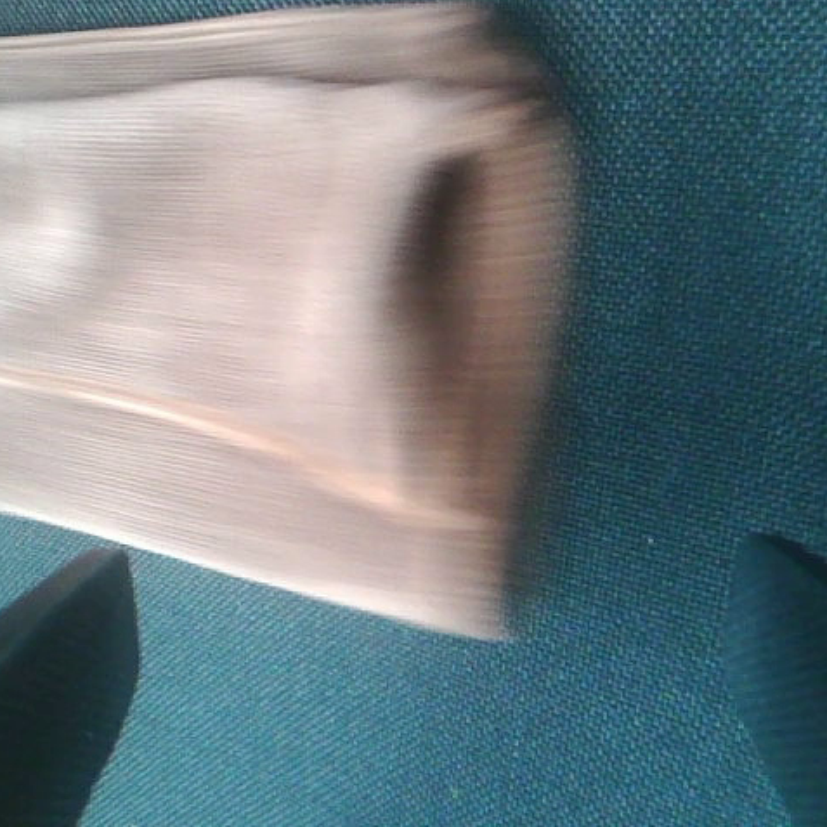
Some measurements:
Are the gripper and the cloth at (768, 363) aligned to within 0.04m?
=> No
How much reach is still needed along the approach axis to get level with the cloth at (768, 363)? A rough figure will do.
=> The cloth at (768, 363) is 2in ahead.
